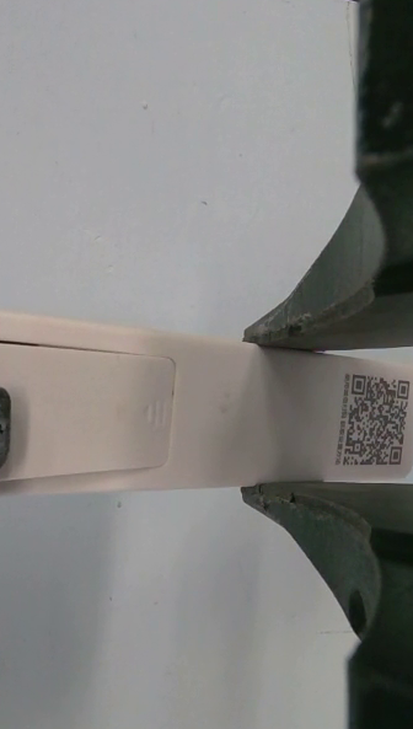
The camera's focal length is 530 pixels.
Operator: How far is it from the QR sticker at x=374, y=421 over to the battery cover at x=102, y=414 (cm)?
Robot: 7.9cm
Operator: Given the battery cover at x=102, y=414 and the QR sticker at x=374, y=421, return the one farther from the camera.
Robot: The QR sticker
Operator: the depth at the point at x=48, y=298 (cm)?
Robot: 22.7cm
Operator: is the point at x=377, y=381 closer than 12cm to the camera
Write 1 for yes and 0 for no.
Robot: 0
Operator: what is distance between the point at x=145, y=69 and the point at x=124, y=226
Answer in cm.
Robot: 6.3cm
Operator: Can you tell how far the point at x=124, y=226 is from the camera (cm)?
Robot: 23.1cm
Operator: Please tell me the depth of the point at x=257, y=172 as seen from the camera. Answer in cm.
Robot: 24.3cm
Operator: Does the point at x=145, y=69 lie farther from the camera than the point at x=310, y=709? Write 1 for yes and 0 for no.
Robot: 0
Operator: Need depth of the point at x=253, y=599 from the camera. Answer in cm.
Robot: 27.4cm
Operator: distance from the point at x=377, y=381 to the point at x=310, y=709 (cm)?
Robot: 24.6cm
